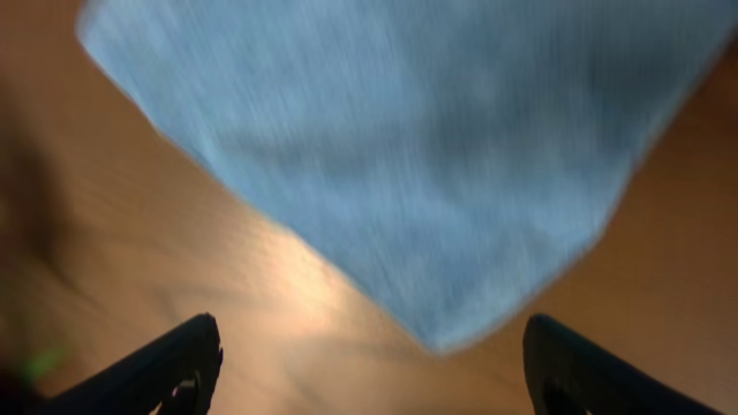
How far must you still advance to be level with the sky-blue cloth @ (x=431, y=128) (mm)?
128
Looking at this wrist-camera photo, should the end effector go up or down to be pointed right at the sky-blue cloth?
up
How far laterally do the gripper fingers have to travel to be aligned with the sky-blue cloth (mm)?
right: 35
